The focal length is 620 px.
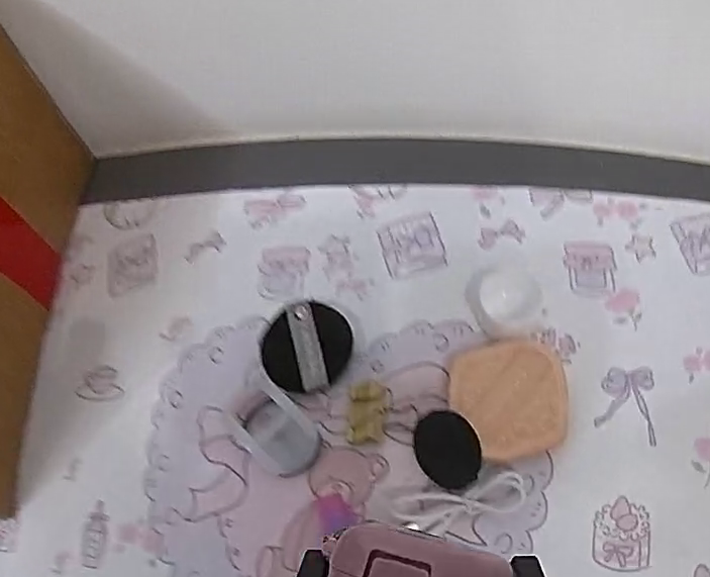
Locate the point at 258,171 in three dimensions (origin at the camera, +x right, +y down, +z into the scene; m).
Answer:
(-0.065, -0.080, 0.412)

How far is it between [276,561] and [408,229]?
200 mm

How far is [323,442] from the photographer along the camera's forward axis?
311 mm

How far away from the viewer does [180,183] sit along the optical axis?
421 millimetres

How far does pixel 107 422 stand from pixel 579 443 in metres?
0.26

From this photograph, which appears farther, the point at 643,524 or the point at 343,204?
the point at 343,204

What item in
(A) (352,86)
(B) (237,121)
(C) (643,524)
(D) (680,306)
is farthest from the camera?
(B) (237,121)

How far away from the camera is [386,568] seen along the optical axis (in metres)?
0.10

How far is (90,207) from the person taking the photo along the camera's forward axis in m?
0.43

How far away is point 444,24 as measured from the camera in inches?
12.68

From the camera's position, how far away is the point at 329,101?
0.39m

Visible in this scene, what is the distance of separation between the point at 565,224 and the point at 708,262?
9.0cm

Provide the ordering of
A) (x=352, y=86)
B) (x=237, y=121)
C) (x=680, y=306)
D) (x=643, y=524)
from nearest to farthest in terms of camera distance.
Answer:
(x=643, y=524)
(x=680, y=306)
(x=352, y=86)
(x=237, y=121)

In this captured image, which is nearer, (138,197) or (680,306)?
(680,306)

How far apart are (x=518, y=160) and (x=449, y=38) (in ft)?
0.31

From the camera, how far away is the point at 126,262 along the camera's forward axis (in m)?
0.40

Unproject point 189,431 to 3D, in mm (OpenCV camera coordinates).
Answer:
(-92, 76, 327)

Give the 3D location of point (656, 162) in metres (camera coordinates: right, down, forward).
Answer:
(0.192, -0.090, 0.368)

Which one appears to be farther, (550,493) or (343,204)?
(343,204)

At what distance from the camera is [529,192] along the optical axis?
36.9cm

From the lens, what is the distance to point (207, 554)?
29.1 centimetres

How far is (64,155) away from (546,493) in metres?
0.39

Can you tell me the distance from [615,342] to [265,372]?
191 mm
